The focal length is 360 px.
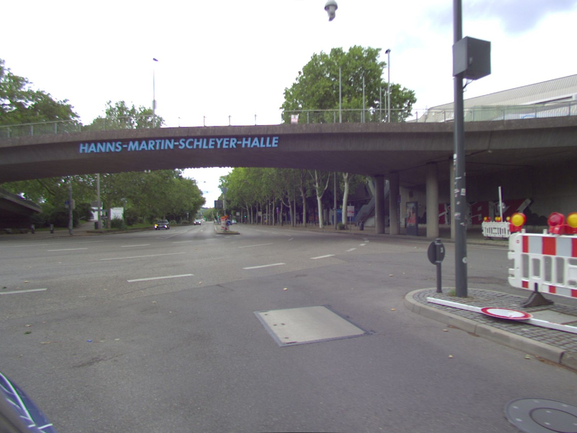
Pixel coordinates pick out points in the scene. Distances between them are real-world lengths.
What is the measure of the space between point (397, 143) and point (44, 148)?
72.2 ft

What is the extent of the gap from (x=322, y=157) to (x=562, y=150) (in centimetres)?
1468

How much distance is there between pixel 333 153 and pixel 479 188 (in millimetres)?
16553

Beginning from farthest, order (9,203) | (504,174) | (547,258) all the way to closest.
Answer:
(9,203)
(504,174)
(547,258)

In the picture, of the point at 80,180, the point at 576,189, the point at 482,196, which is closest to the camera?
the point at 576,189

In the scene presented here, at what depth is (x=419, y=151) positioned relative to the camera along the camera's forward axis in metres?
22.1

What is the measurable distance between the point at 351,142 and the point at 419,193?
21.8 metres

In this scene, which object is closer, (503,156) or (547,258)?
(547,258)

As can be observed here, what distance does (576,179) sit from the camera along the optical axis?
2341cm

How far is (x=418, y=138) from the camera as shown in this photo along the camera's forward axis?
20.8 meters

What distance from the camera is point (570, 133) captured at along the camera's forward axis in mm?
18987

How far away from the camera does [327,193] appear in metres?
63.6

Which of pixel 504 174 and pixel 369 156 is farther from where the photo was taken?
pixel 504 174

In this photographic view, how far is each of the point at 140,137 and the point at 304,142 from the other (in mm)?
10125

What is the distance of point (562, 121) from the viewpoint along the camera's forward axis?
18478mm

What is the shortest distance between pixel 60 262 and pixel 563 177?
29323 mm

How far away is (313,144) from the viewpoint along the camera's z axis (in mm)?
21788

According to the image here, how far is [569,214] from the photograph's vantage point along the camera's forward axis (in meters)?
23.8

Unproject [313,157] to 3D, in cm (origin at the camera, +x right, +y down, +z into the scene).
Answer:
(180, -400, 2501)

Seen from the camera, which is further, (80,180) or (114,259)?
(80,180)

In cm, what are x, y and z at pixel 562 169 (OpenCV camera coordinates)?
(1903, -318, 2429)

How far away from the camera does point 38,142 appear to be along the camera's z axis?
2295 cm

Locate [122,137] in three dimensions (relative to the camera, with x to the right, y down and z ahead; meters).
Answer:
(-10.17, -4.72, 22.44)
